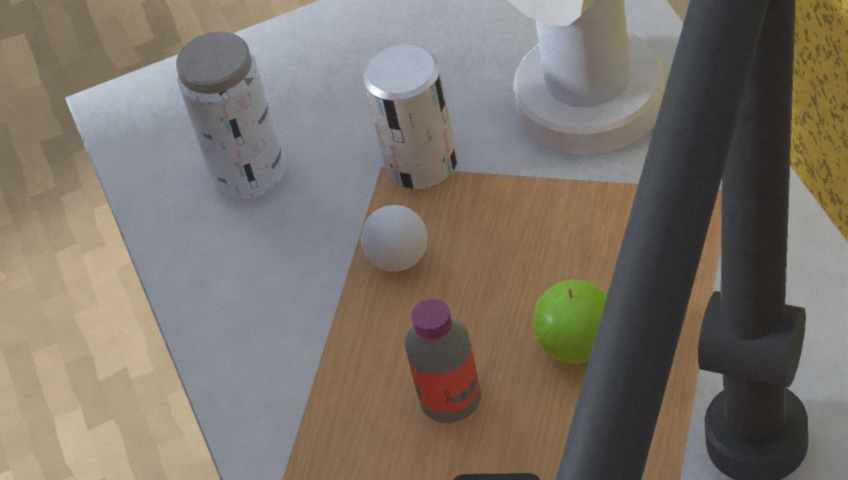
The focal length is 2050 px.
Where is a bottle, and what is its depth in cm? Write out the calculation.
Pixel: (442, 363)
Edges: (410, 367), (472, 353)
Apparent span = sqrt((472 - 410)^2 + (367 - 353)^2) = 64 px
Real span: about 4.9 cm
Depth = focal length * real span / apparent span = 2050 * 4.9 / 64 = 157.0 cm
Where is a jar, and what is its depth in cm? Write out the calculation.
Pixel: (230, 115)
Edges: (204, 34), (258, 195)
Apparent span = sqrt((258 - 204)^2 + (195 - 34)^2) = 170 px
Real span: about 15.7 cm
Depth = focal length * real span / apparent span = 2050 * 15.7 / 170 = 189.3 cm
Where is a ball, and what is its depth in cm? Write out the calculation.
Pixel: (394, 238)
Edges: (379, 209), (408, 267)
Apparent span = sqrt((408 - 379)^2 + (267 - 209)^2) = 65 px
Real span: about 5.5 cm
Depth = focal length * real span / apparent span = 2050 * 5.5 / 65 = 173.5 cm
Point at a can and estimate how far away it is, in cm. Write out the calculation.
Pixel: (411, 116)
Edges: (394, 46), (429, 187)
Apparent span = sqrt((429 - 394)^2 + (187 - 46)^2) = 145 px
Real span: about 13.3 cm
Depth = focal length * real span / apparent span = 2050 * 13.3 / 145 = 188.0 cm
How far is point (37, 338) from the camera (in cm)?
267.0
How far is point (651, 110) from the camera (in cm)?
180.4
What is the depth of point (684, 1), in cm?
289.7
